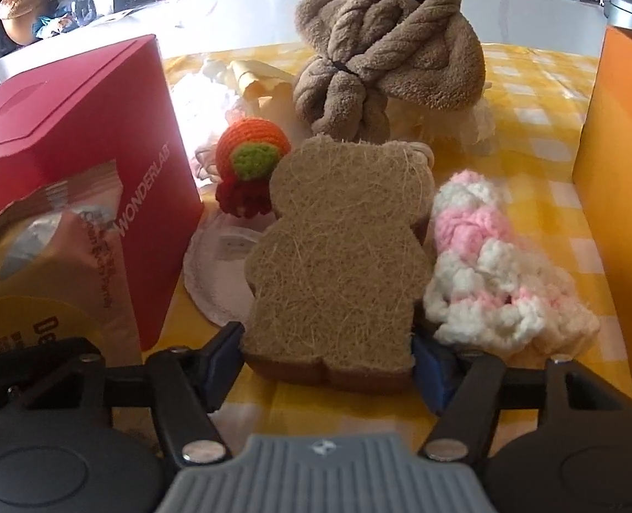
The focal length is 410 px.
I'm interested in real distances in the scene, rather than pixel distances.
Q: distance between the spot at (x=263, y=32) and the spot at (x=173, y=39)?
Roughly 420 mm.
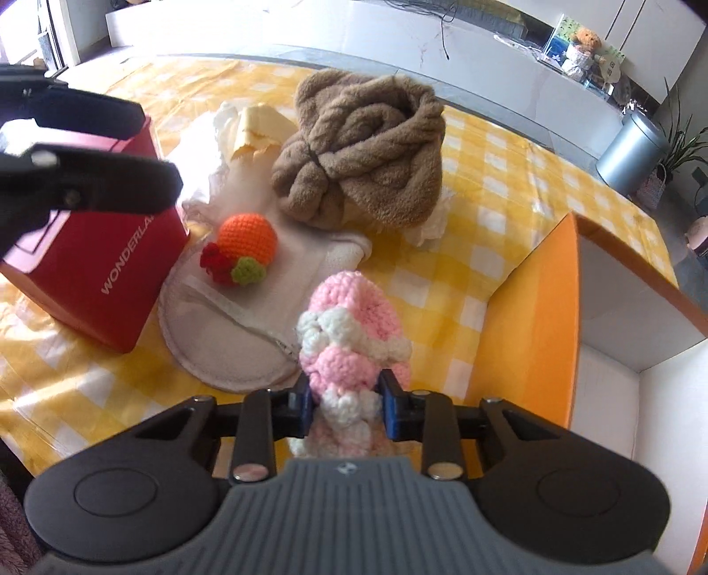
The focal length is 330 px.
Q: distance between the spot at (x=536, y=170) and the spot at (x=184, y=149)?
Roughly 401 mm.
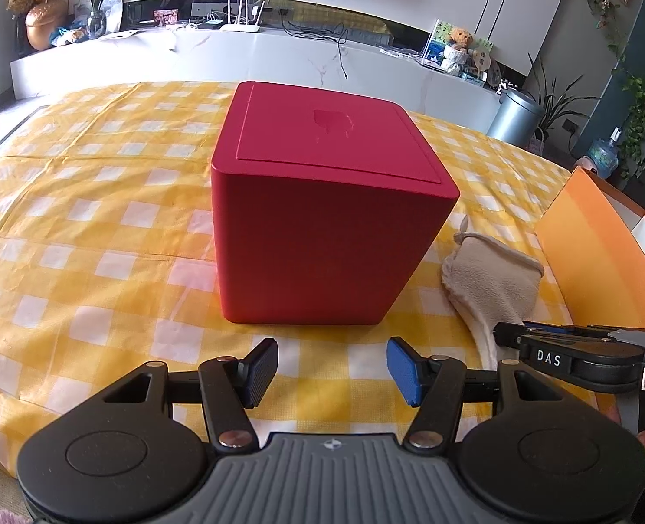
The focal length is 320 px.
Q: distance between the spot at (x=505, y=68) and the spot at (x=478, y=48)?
Roughly 262 mm.
